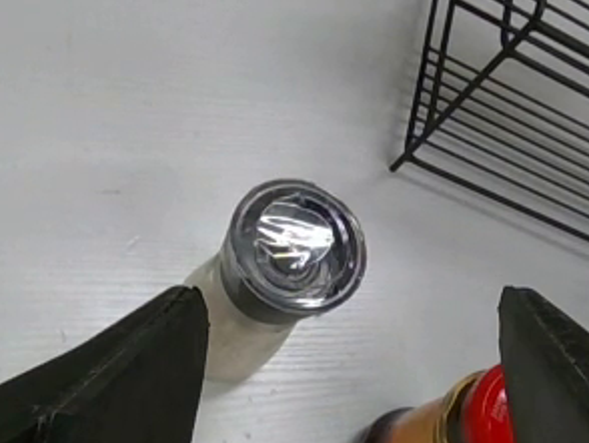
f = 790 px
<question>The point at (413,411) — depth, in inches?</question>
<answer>15.7 in.</answer>
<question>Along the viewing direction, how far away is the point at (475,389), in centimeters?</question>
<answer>33.2 cm.</answer>
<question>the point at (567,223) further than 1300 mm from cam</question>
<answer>No.</answer>
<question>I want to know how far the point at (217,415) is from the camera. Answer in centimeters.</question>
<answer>42.9 cm.</answer>
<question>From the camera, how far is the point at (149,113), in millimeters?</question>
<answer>488 mm.</answer>
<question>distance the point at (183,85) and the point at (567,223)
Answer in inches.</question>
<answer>11.7 in.</answer>
